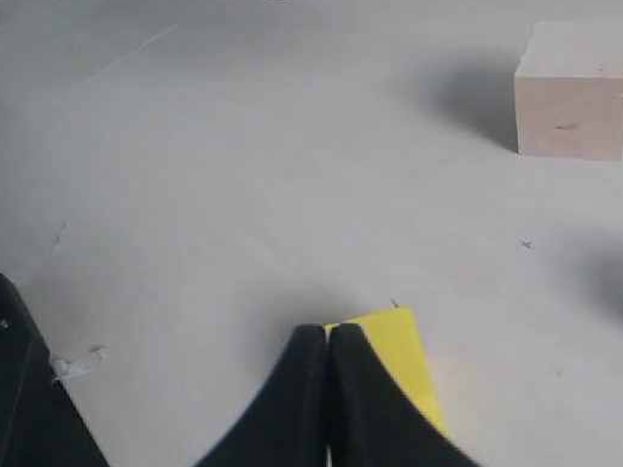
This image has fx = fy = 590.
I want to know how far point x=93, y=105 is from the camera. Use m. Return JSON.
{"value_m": 0.811}
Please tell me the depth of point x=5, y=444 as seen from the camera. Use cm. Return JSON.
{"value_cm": 43.4}
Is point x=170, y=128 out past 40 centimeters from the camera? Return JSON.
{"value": true}
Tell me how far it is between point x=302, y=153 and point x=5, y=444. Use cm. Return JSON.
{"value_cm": 34.8}
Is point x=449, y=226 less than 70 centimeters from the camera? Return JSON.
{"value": true}
